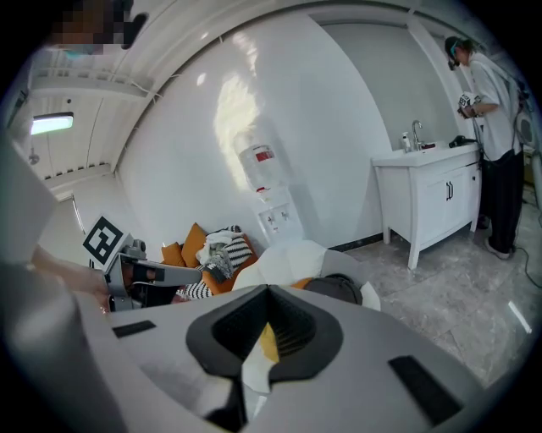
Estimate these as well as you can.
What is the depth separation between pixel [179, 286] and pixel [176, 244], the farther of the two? 1.366 m
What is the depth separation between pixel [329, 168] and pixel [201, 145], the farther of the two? 0.147 m
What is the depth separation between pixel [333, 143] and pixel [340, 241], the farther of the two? 0.292 m
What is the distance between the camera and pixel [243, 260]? 1.090 m
